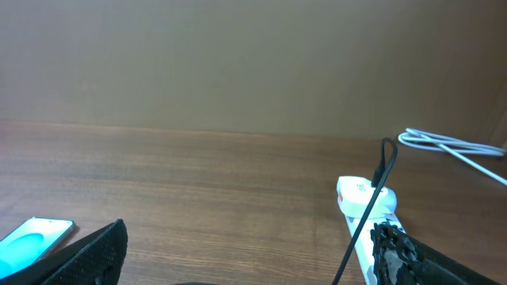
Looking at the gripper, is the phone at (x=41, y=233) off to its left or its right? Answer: left
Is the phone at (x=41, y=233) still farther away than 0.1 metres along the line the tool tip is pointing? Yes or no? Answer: yes
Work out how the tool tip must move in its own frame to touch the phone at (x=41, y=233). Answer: left by 0.267 metres, down by 0.169 metres and forward by 0.172 metres
